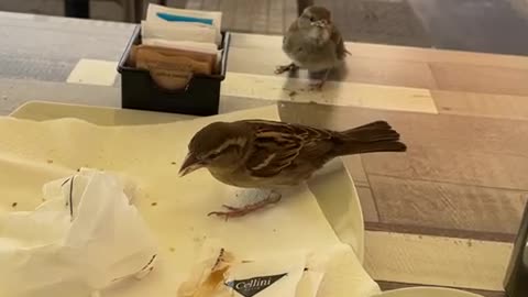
Query: What's the distance to the sparrow at pixel <276, 153> from the camera position in metres?
Result: 0.838
Query: Roughly how long would you say the sparrow at pixel <276, 153> is in metres?
Result: 0.145
Query: I'm about to grab the sparrow at pixel <276, 153>. How wide is it in metres?
Result: 0.050
